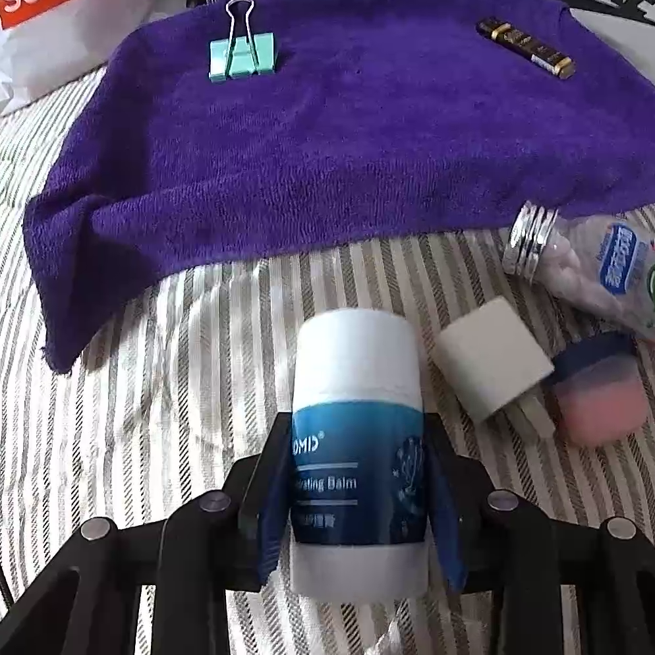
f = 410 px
For the fuzzy purple towel seen at (390, 121) to end up at the striped bed cover seen at (178, 389), does it shift right or left?
=> left
Which is it for the striped bed cover seen at (178, 389) to reach the dark blue label seen at (357, 455): farther from the camera, or closer to it?
=> closer
Is a finger opening of 70 millimetres too small for the dark blue label seen at (357, 455)? Answer yes or no.
=> no
The fuzzy purple towel seen at (390, 121) is staying where it is; to get the dark blue label seen at (357, 455) there, must it go farther from the camera or closer to it?
=> farther
Taking the striped bed cover seen at (178, 389) as the fixed target, in which direction, right or left, must the dark blue label seen at (357, 455) travel within the frame?
=> left
